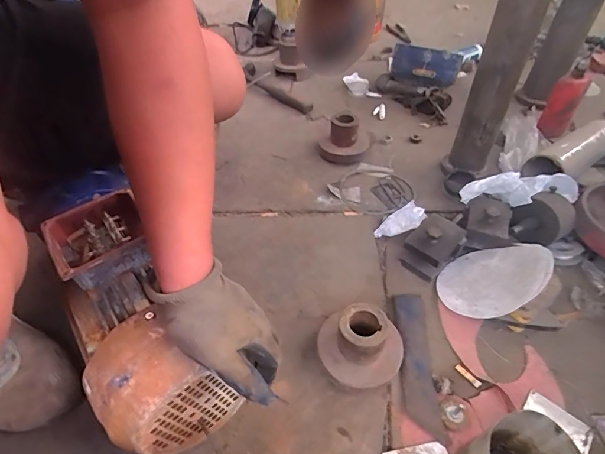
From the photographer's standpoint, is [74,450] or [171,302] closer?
[171,302]

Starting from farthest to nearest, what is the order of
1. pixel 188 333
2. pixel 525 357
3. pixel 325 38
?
1. pixel 325 38
2. pixel 525 357
3. pixel 188 333

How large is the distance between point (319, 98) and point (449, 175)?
0.529m

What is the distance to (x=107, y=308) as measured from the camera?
0.426 meters

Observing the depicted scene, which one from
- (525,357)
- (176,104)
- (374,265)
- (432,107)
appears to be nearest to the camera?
(176,104)

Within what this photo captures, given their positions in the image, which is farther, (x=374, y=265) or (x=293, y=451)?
(x=374, y=265)

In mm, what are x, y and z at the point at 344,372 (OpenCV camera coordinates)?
(55, 192, 513)

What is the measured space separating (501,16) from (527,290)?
45.2cm

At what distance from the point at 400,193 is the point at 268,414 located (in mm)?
504

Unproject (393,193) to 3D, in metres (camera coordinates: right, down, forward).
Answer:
(0.191, -0.071, 0.815)

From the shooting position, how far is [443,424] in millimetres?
493

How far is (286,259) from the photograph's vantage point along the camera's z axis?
68.8 cm

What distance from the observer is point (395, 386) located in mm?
522

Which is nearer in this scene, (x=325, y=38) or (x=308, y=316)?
(x=308, y=316)

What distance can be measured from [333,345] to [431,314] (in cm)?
16.9

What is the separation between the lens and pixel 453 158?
0.833 meters

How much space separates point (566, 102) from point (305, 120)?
61.7cm

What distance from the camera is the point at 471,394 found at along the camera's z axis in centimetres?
52.1

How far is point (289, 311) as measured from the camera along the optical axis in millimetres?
622

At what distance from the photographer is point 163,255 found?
0.355m

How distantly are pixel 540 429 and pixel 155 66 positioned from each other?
20.18 inches

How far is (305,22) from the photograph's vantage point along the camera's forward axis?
124.0 centimetres

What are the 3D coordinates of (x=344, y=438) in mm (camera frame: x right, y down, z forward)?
(53, 264, 484)
